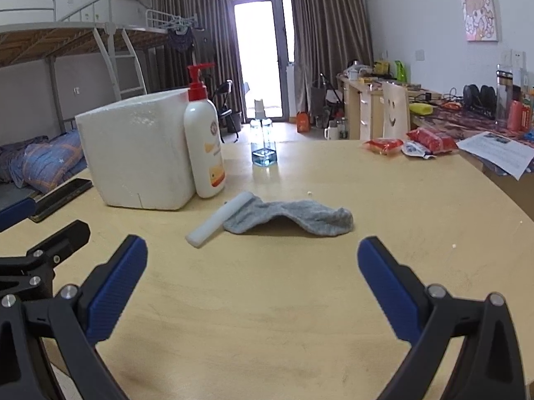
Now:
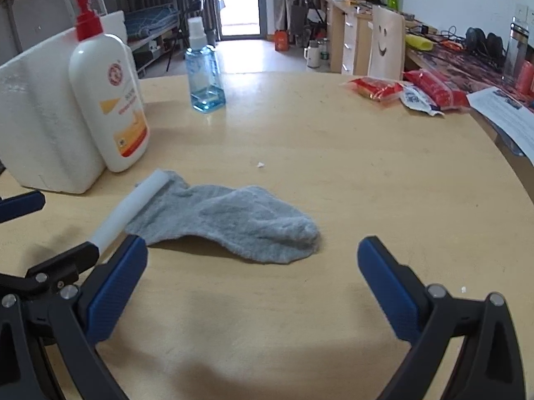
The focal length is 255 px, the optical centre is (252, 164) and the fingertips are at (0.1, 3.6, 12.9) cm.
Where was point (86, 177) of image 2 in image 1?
[183, 197]
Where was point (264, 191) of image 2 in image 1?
[315, 201]
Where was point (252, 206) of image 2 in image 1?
[310, 206]
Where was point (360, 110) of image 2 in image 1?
[373, 161]
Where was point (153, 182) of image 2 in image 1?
[241, 198]
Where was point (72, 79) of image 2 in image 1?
[186, 125]
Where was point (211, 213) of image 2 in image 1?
[287, 208]
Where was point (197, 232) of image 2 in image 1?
[283, 214]
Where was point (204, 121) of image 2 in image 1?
[264, 171]
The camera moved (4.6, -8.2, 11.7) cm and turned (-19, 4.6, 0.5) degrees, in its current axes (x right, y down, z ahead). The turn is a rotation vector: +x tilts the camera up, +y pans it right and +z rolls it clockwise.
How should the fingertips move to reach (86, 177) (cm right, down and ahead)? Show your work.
In image 1: (183, 197)
Lens distortion: too large to triangulate
Estimated depth: about 22.7 cm
Right of the camera: about -17.5 cm
Down from the camera: about 1.3 cm
Offset = (right, down, depth) - fingertips = (-17.5, 1.3, 22.7) - (0.1, 3.6, 12.9) = (-17.6, -2.3, 9.8) cm
Between the fingers? no
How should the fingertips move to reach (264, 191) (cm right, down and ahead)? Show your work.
In image 1: (315, 201)
Lens distortion: small
Without the rotation = (315, 201) rotated by (19, -4.6, -0.5) degrees = (294, 115)
Disparity in y = 115 - 191 = -76 px
Pixels from centre = 115 - 164 = -49 px
Depth = (focal length * move down - pixels from centre * move ahead) / disparity = (255 * (-8.2) - (-49) * 11.7) / (-76) = (-2091 - (-573.3)) / (-76) = -1517.7 / (-76) = 20.0 cm
Right of the camera = (x - centre x) * depth / focal length = (264 - 252) * 20.0 / 255 = 0.9 cm
Down from the camera = (y - centre y) * depth / focal length = (191 - 164) * 20.0 / 255 = 2.1 cm
Offset = (right, down, depth) - fingertips = (0.9, 2.1, 20.0) - (0.1, 3.6, 12.9) = (0.8, -1.5, 7.1) cm
Between the fingers? no
